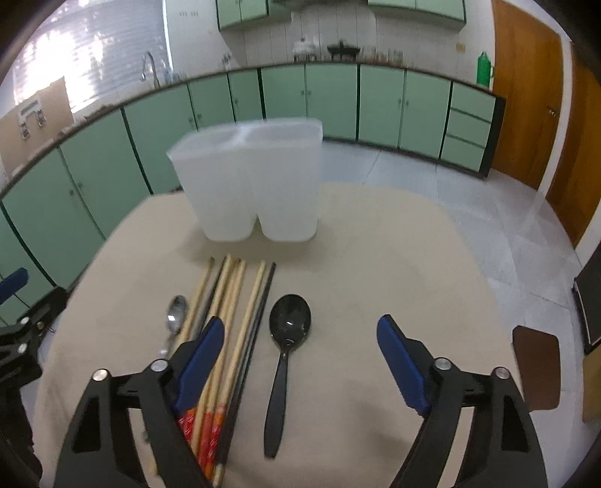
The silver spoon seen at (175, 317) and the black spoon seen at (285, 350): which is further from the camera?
The silver spoon.
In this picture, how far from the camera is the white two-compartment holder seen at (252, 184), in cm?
23.4 centimetres.
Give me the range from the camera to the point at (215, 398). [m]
0.153 metres.
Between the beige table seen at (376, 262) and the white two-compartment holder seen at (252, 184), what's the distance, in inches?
6.3 inches.
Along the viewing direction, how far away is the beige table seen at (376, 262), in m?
0.245 metres.
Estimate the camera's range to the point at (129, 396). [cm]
5.2 centimetres.
